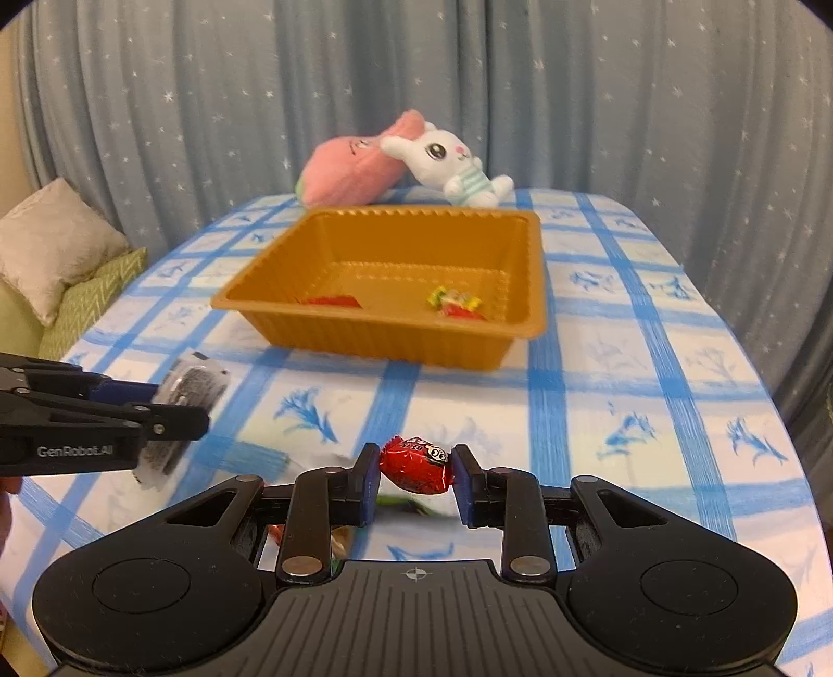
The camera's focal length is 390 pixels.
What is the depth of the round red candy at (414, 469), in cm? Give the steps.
True span ≈ 1.9 cm
Opposite edges: (405, 489), (428, 442)
Span in pixels = √((428 - 405)² + (489 - 442)²) = 52 px
Depth = focal length · true span / span in pixels = 390 · 1.9 / 52 = 14.2 cm
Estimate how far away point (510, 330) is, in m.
0.24
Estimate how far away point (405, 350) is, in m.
0.30
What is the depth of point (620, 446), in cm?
23.5
